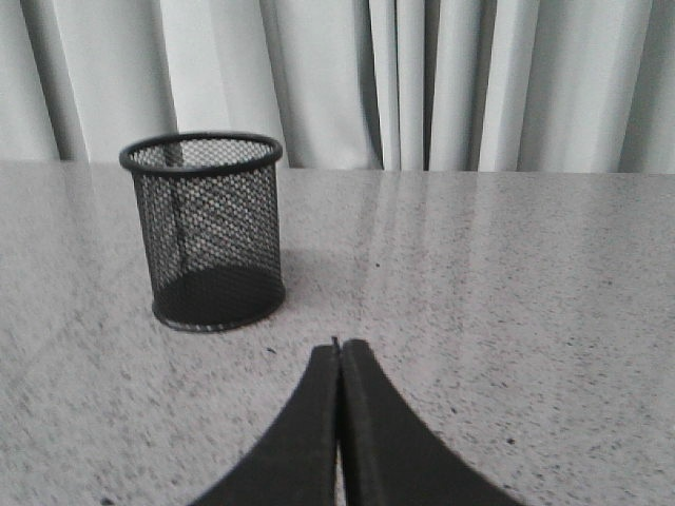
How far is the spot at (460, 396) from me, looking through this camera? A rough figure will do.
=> About 24cm
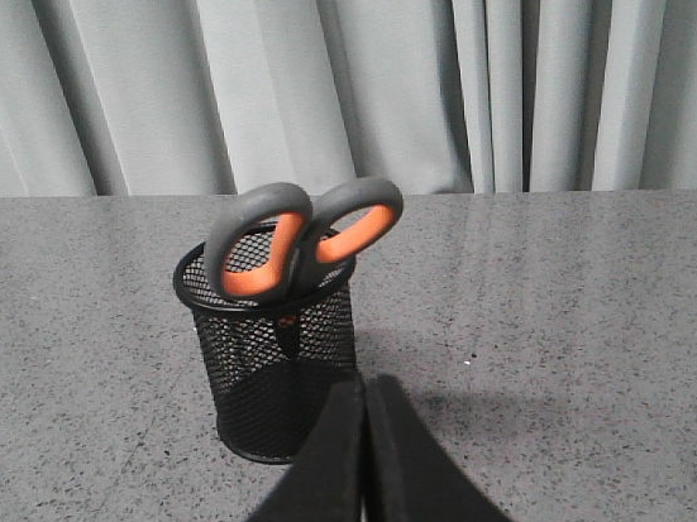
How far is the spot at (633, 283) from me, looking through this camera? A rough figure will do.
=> About 43cm
